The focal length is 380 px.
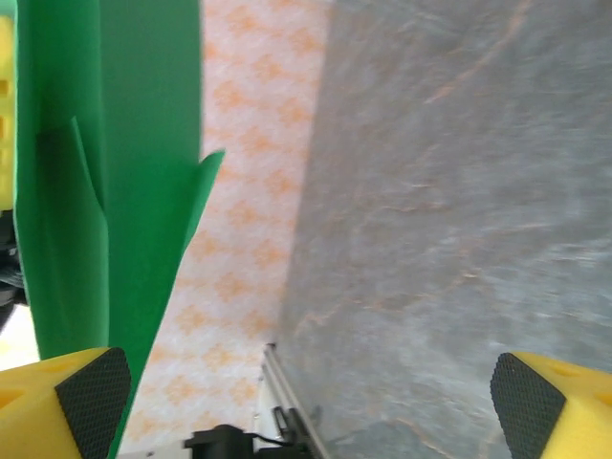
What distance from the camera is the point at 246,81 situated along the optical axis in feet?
2.275

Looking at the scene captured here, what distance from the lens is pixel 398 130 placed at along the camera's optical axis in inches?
15.30

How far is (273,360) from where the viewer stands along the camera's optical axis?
69.1cm

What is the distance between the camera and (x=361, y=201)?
446mm

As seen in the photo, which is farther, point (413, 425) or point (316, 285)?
point (316, 285)

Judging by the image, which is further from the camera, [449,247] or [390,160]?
[390,160]

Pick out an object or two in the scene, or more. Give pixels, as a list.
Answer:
- paper plane (105, 143)

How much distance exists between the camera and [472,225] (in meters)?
0.268

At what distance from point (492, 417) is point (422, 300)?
0.333ft

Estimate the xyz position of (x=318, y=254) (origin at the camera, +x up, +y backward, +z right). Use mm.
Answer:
(-42, -554, 13)

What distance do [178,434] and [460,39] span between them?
2.539 feet

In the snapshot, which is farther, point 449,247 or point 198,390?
point 198,390

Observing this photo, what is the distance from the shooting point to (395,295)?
0.349 m

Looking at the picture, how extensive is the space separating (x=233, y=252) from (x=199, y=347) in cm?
19.0

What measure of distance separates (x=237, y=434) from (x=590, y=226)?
16.58 inches

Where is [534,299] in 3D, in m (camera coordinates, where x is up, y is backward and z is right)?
(-0.042, -0.213, 0.129)

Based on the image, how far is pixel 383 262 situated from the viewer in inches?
14.83

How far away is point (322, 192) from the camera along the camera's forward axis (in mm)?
581
